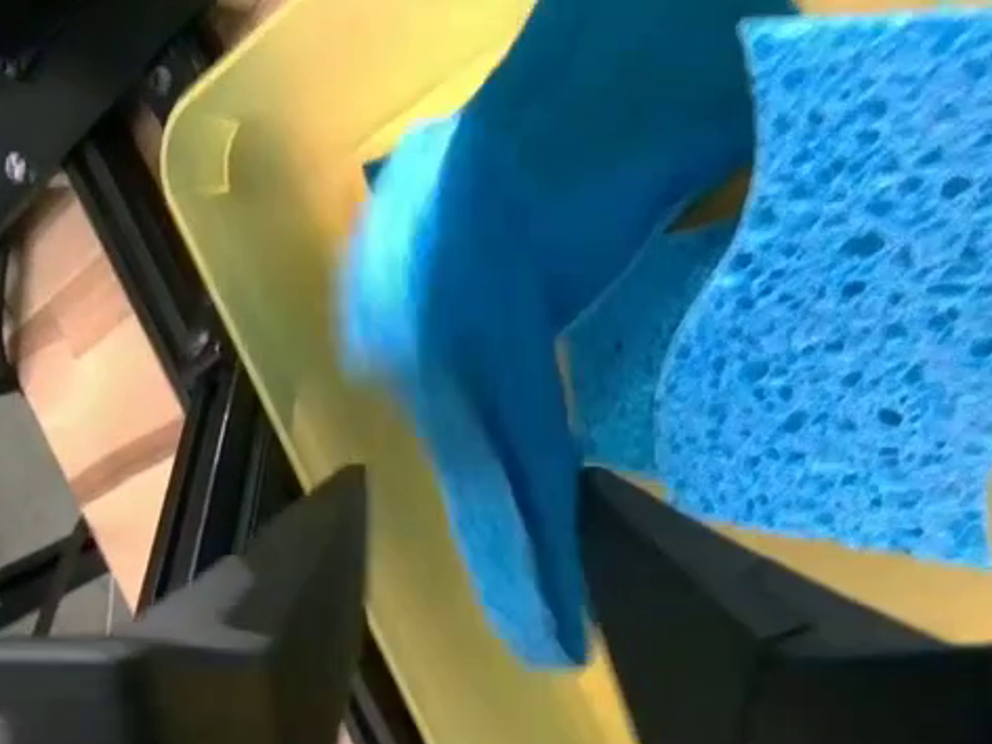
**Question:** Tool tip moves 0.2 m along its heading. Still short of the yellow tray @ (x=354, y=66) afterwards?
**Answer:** No.

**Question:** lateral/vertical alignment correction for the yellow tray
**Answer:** Left: 0.027 m and up: 0.072 m.

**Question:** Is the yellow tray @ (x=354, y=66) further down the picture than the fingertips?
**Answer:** No.

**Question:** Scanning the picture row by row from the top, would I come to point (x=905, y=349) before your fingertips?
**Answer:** Yes.

